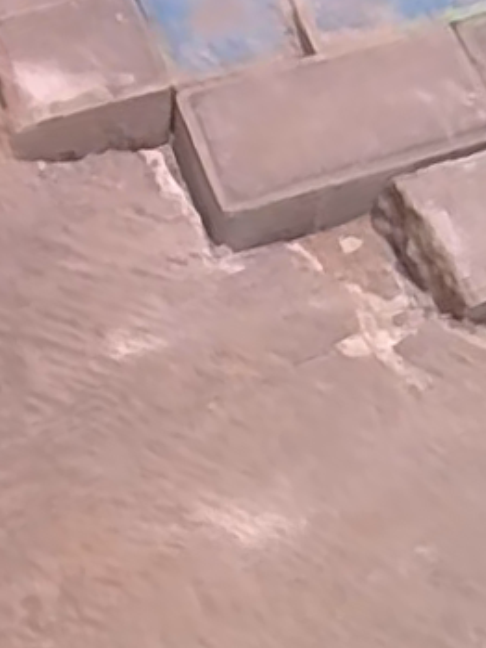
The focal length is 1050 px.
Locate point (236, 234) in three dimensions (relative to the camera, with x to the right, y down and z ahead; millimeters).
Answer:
(-5, -60, 716)

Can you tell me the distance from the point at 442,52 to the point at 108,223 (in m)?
0.263

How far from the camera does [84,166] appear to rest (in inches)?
28.45

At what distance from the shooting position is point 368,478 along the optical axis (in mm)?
636

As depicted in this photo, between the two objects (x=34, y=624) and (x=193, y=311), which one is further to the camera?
(x=193, y=311)

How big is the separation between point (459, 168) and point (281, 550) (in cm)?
28.2

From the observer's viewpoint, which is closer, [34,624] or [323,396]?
[34,624]

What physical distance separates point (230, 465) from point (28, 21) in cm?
35.6

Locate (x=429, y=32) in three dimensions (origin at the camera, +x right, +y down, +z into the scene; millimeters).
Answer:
(130, -205, 759)

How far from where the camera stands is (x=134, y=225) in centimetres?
69.8

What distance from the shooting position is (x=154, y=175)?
0.715 m

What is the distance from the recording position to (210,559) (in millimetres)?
605

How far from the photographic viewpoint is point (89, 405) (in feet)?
2.111

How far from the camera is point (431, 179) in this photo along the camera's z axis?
0.709 m

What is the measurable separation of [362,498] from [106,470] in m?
0.152

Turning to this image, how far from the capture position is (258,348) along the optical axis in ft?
2.184

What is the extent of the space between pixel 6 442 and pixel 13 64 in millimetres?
272

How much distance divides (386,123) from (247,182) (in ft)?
0.366

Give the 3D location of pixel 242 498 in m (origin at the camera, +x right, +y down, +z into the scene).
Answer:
(-0.001, 0.103, 0.624)

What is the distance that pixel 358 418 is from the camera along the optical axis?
652 mm
